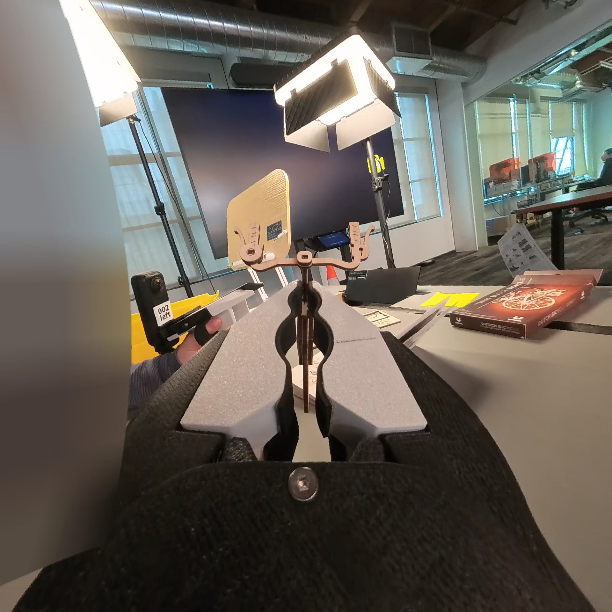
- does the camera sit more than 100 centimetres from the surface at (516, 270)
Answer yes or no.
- yes
